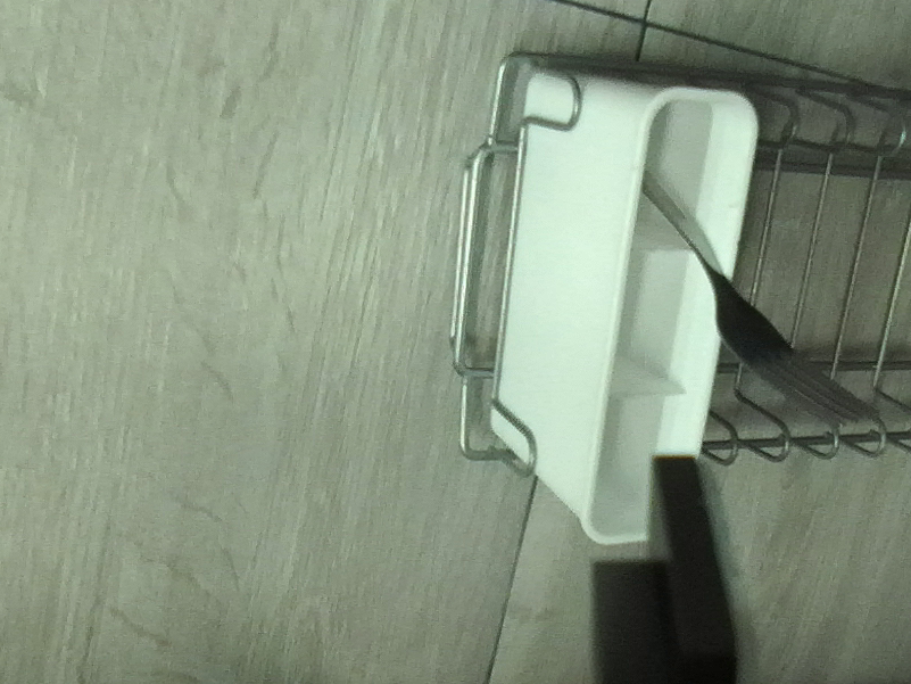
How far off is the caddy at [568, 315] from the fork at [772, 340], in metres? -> 0.073m
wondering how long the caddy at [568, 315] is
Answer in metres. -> 0.151m
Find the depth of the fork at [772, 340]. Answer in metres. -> 0.404m
